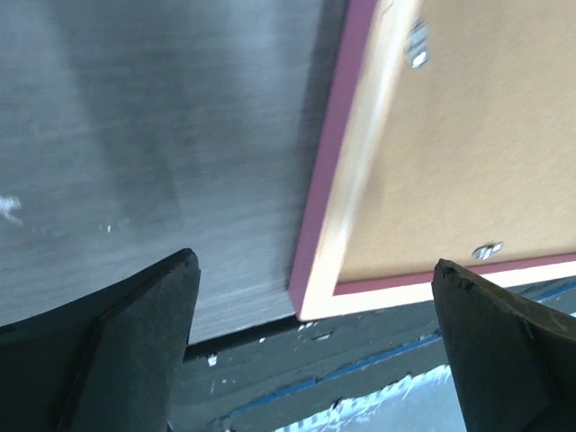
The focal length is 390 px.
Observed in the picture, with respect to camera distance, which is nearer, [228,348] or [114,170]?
[114,170]

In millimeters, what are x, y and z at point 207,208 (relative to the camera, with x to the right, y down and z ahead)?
(-33, -3, 166)

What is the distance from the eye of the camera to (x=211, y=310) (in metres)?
0.200

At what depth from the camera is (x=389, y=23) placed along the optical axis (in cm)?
12.6

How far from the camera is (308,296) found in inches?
7.58

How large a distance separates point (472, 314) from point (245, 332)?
0.459ft

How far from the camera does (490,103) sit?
0.176 meters

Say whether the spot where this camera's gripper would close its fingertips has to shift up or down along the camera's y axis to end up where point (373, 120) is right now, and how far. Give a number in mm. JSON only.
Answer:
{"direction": "up", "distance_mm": 55}

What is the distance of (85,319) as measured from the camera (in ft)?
0.282

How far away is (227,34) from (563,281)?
33.6cm

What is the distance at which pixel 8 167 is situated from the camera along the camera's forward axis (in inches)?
5.31

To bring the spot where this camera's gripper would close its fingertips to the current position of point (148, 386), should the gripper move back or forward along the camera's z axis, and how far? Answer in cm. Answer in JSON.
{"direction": "back", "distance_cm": 3.8}

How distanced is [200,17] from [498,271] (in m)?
0.235

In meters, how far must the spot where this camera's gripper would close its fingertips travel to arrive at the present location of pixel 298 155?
0.048

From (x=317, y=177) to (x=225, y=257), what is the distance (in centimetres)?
5.7

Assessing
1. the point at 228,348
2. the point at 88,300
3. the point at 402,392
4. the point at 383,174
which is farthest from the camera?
the point at 402,392

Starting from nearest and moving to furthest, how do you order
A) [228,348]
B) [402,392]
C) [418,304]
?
1. [228,348]
2. [418,304]
3. [402,392]

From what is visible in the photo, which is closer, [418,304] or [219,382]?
[219,382]

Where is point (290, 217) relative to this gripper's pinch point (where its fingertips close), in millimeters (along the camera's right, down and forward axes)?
(-10, -18, 34)

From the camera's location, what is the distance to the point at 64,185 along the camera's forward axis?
143 millimetres

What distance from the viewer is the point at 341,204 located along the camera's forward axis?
169 millimetres

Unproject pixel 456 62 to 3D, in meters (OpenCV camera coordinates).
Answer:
(0.072, -0.066, 0.159)

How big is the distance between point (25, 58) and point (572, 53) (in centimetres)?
22.3

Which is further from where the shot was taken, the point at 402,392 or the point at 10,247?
the point at 402,392

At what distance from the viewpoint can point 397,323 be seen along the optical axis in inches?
10.27

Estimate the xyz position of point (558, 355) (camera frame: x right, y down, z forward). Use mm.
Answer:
(50, 26, 68)
